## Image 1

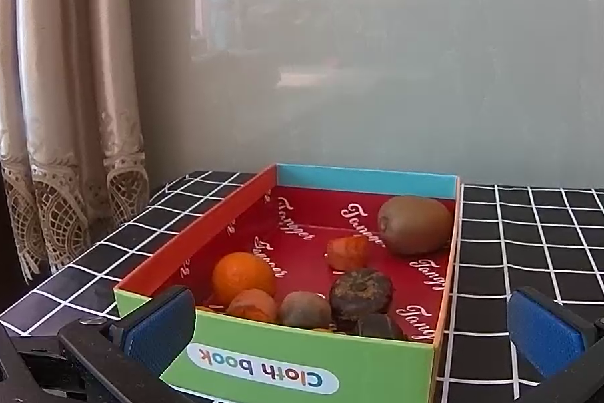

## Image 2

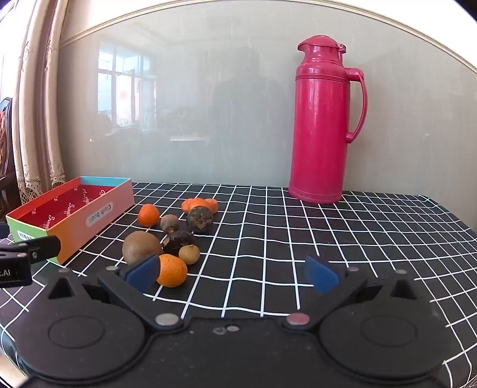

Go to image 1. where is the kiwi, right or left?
Right.
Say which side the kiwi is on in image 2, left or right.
Left.
